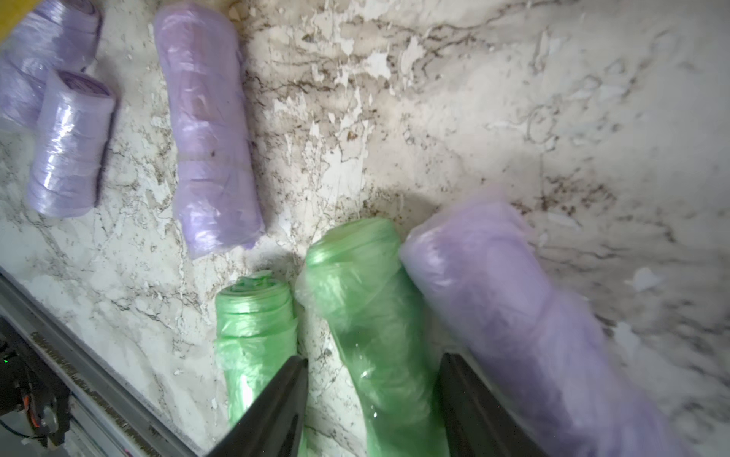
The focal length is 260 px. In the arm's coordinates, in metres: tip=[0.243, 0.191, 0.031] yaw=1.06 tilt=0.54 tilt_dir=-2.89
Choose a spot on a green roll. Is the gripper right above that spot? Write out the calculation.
Green roll: pixel (353, 283)
Spot straight below the gripper: (368, 372)
Gap right in the picture ≈ -0.002 m
Gap up in the picture ≈ 0.034 m
Picture right, in the arm's axes = (cos(yaw), sin(yaw)) = (cos(1.06), sin(1.06)) = (0.489, 0.872)
Picture up, in the arm's axes = (-sin(yaw), cos(yaw)) = (-0.872, 0.489)
Move = gap right × picture right + gap up × picture up = -0.002 × (0.489, 0.872) + 0.034 × (-0.872, 0.489) = (-0.031, 0.015) m
Target = tip + move = (0.243, 0.191) + (-0.031, 0.015) = (0.212, 0.206) m
Length of the move = √((-0.031)² + 0.015²) = 0.034 m
Lined up (within 0.02 m)? 0.034 ≥ 0.02, so no
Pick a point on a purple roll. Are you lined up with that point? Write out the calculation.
Purple roll: pixel (216, 208)
Spot straight below the gripper: (368, 372)
Gap right in the picture ≈ -0.074 m
Gap up in the picture ≈ 0.056 m
Picture right, in the arm's axes = (cos(yaw), sin(yaw)) = (cos(1.06), sin(1.06)) = (0.489, 0.872)
Picture up, in the arm's axes = (-sin(yaw), cos(yaw)) = (-0.872, 0.489)
Move = gap right × picture right + gap up × picture up = -0.074 × (0.489, 0.872) + 0.056 × (-0.872, 0.489) = (-0.085, -0.037) m
Target = tip + move = (0.243, 0.191) + (-0.085, -0.037) = (0.158, 0.154) m
Length of the move = √((-0.085)² + (-0.037)²) = 0.093 m
Lined up (within 0.02 m)? 0.093 ≥ 0.02, so no
